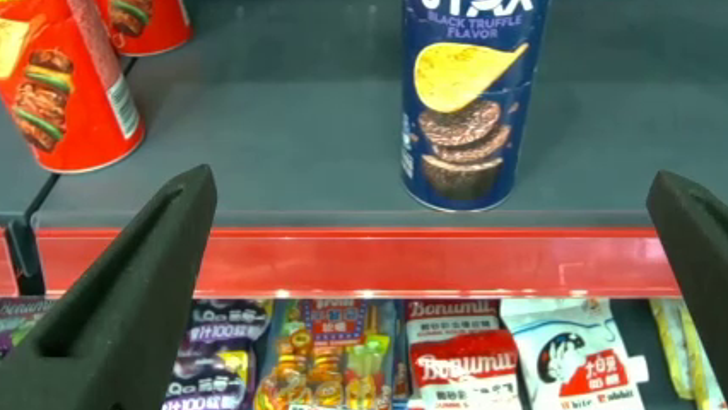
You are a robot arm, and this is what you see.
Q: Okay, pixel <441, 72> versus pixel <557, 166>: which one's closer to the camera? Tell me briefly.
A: Pixel <441, 72>.
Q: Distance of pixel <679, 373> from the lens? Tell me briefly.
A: About 25.3 inches from the camera.
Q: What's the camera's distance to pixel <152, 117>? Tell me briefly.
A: It's about 15.0 inches away.
